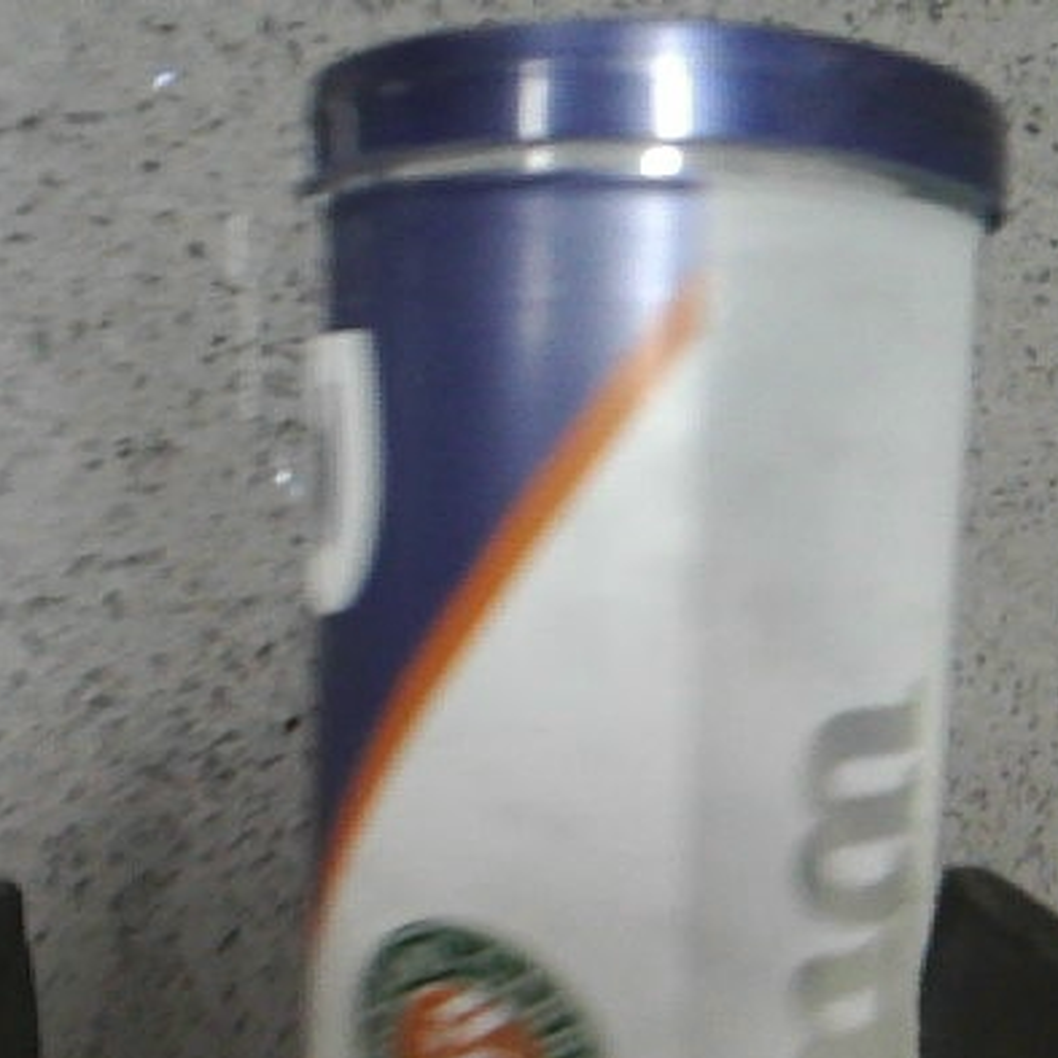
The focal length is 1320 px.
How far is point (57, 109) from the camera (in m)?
0.167
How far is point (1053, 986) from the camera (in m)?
0.093
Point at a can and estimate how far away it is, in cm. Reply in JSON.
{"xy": [642, 351], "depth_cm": 9.0}
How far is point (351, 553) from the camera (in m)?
0.101
